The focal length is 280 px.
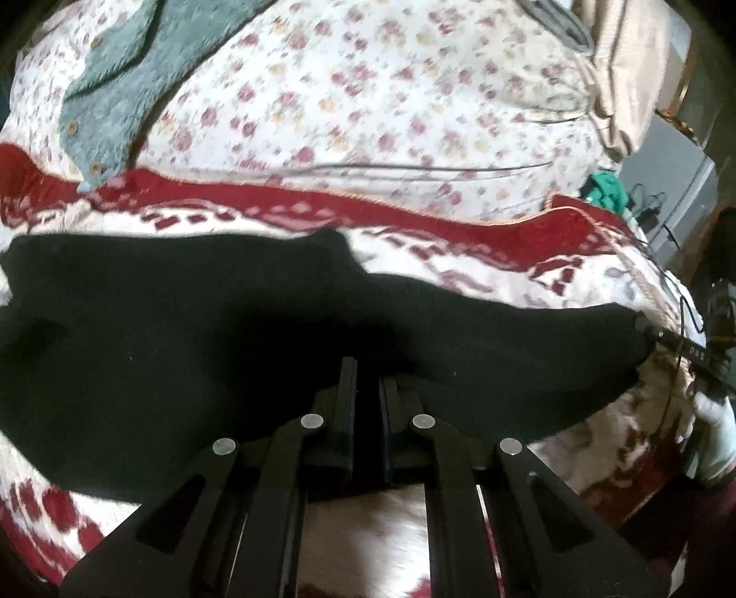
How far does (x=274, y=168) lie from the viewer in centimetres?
35.1

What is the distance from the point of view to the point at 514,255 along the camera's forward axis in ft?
1.39

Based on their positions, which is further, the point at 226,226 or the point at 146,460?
the point at 226,226

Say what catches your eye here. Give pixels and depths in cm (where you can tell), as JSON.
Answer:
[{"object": "red-and-white blanket", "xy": [460, 230], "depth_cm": 42.2}, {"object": "green cloth", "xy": [607, 189]}, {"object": "grey-green fleece garment", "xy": [115, 92]}, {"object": "floral quilt", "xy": [368, 92], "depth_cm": 34.0}]

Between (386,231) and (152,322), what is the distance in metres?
0.27

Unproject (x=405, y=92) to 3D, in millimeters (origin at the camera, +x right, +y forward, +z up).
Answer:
(65, 357, 331)

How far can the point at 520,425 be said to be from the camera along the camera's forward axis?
0.447 ft

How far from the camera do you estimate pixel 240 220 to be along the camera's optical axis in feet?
0.86

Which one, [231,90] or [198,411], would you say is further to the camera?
[231,90]

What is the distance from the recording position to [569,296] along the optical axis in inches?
14.40

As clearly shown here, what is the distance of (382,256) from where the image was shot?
0.895 feet

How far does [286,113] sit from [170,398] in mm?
375

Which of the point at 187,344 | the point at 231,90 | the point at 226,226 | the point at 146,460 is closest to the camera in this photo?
the point at 146,460

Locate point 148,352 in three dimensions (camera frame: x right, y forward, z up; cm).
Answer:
(-10.6, 10.8, -2.5)

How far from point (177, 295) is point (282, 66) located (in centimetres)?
37.7

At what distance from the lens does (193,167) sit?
12.55 inches

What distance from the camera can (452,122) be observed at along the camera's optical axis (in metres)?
0.38

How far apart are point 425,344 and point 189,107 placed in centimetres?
43.2
